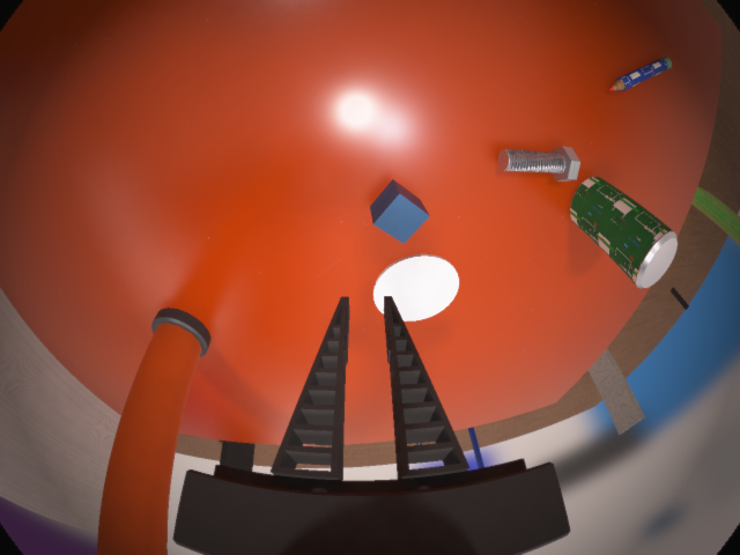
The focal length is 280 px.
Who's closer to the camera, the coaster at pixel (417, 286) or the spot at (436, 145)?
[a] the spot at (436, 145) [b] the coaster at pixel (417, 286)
a
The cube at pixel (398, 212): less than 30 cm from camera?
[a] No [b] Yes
b
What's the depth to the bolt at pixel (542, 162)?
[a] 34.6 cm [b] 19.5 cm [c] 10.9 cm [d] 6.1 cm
b
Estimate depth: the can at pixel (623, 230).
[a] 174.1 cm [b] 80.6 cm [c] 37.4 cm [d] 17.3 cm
d
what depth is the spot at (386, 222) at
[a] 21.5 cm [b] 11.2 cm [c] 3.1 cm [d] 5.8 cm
a
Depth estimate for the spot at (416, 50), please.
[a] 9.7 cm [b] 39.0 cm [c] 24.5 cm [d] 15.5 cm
d
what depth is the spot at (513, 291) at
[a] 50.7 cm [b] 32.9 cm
b
